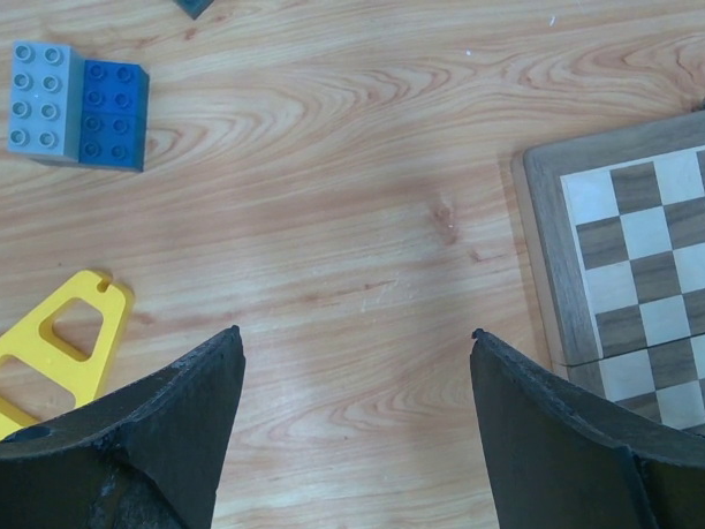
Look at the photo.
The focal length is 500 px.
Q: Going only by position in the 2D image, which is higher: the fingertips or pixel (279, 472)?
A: the fingertips
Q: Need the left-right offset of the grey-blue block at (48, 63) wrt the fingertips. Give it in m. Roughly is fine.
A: 0.18 metres left
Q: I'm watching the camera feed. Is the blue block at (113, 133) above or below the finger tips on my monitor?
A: above
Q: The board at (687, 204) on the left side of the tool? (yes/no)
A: no
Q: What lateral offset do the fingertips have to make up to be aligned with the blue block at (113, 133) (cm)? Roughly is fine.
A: 15 centimetres left
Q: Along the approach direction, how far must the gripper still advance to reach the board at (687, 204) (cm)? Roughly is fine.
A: 16 centimetres
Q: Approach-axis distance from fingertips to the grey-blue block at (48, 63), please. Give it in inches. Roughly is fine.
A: 8 inches
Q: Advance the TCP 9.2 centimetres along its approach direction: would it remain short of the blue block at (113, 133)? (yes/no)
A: yes
